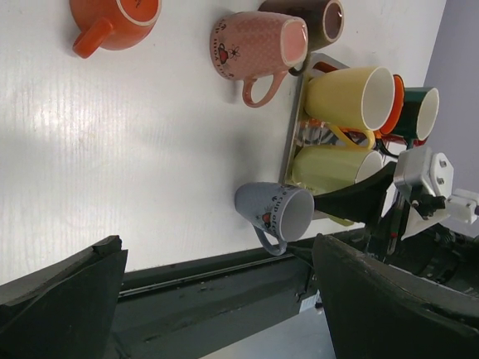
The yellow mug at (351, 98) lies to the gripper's right.
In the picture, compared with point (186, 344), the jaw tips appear higher.
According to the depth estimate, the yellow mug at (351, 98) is 41.1 centimeters from the camera.
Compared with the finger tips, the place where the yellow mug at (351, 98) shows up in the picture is higher.
